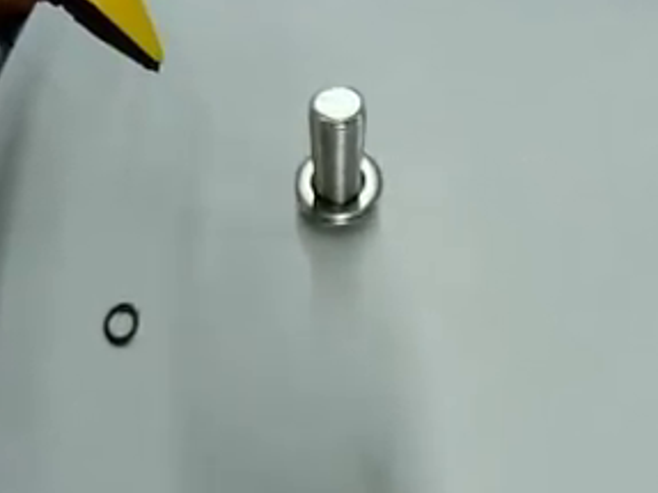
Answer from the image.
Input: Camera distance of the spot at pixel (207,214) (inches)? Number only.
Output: 8.6
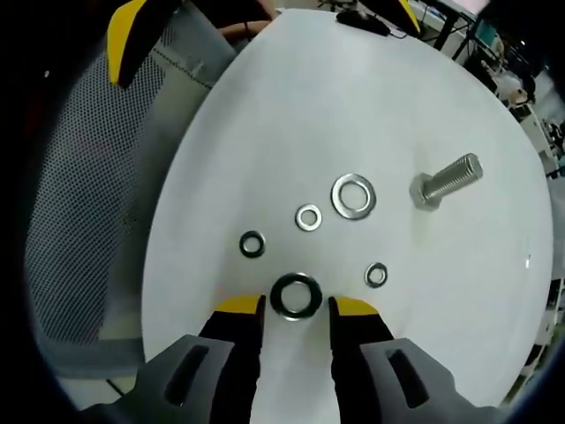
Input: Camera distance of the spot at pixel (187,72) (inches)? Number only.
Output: 7.4
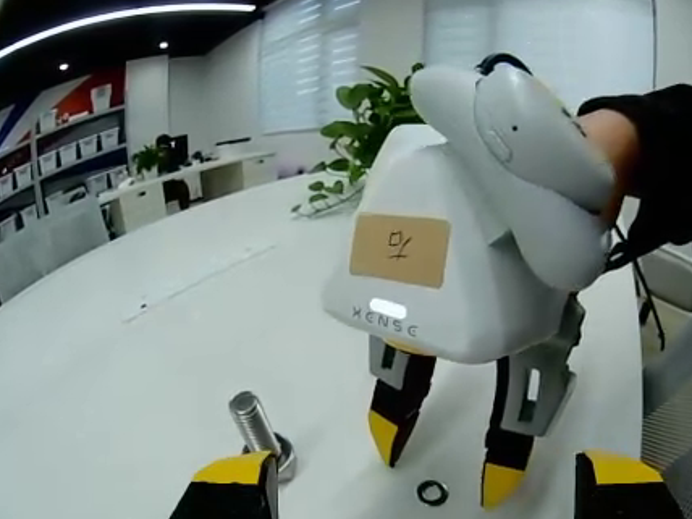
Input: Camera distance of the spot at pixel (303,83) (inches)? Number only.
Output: 142.9
